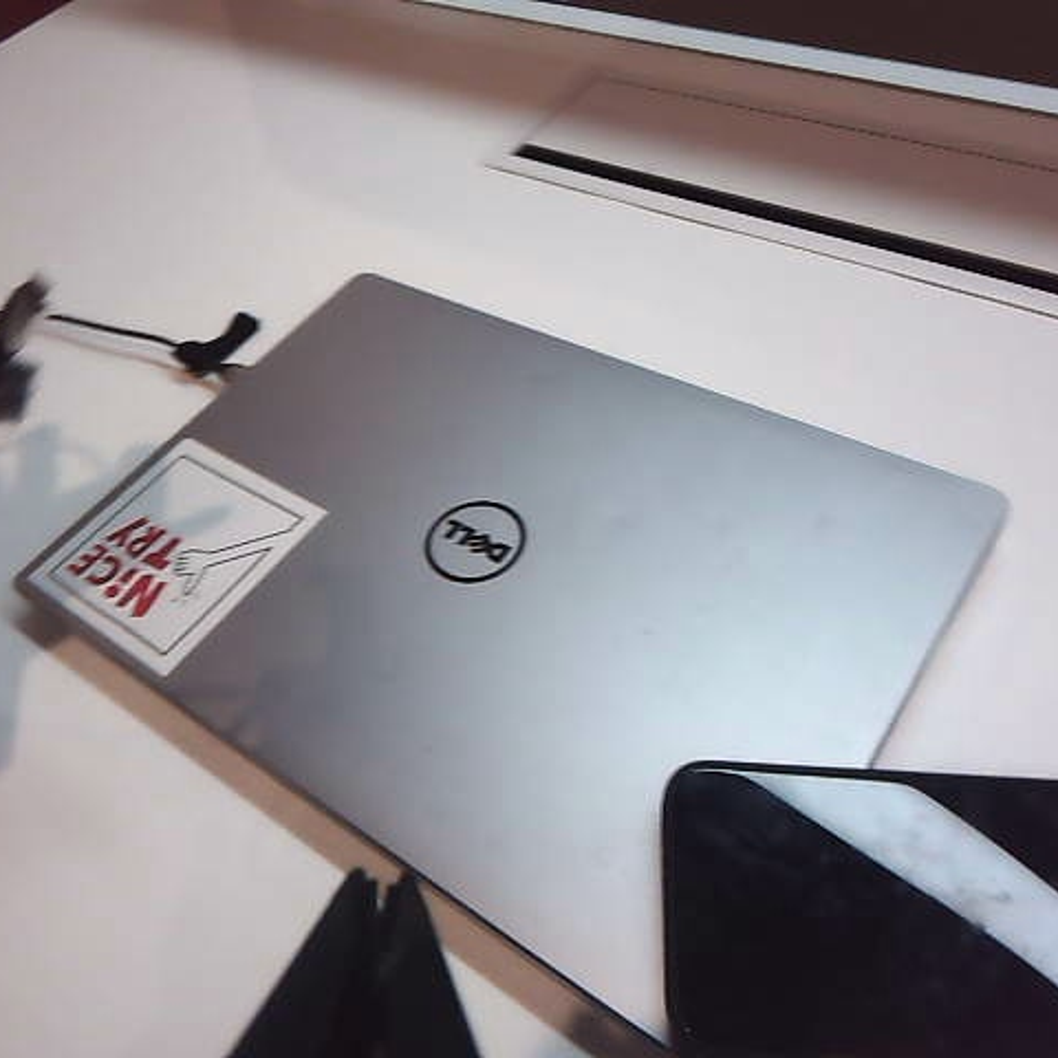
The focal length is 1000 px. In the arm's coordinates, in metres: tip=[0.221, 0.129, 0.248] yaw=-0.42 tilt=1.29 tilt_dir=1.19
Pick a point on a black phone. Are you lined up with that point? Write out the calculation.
Black phone: at (856, 913)
Going straight down, the gripper lands: below the image
Error right in the image ≈ 0.086 m
Error up in the image ≈ 0.071 m
Image right, in the arm's axes = (cos(yaw), sin(yaw)) = (cos(-0.42), sin(-0.42)) = (0.913, -0.408)
Image up, in the arm's axes = (-sin(yaw), cos(yaw)) = (0.408, 0.913)
Move = error right × image right + error up × image up = 0.086 × (0.913, -0.408) + 0.071 × (0.408, 0.913) = (0.107, 0.030) m
New position = tip + move = (0.221, 0.129) + (0.107, 0.030) = (0.328, 0.159) m
Length of the move = √(0.107² + 0.030²) = 0.111 m
Lined up (within 0.02 m)? 0.111 ≥ 0.02, so no
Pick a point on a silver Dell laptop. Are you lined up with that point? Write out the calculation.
Silver Dell laptop: at (474, 571)
Going straight down, the gripper lands: below the image
Error right in the image ≈ -0.023 m
Error up in the image ≈ 0.206 m
Image right, in the arm's axes = (cos(yaw), sin(yaw)) = (cos(-0.42), sin(-0.42)) = (0.913, -0.408)
Image up, in the arm's axes = (-sin(yaw), cos(yaw)) = (0.408, 0.913)
Move = error right × image right + error up × image up = -0.023 × (0.913, -0.408) + 0.206 × (0.408, 0.913) = (0.063, 0.197) m
New position = tip + move = (0.221, 0.129) + (0.063, 0.197) = (0.284, 0.326) m
Length of the move = √(0.063² + 0.197²) = 0.207 m
Lined up (within 0.02 m)? 0.207 ≥ 0.02, so no
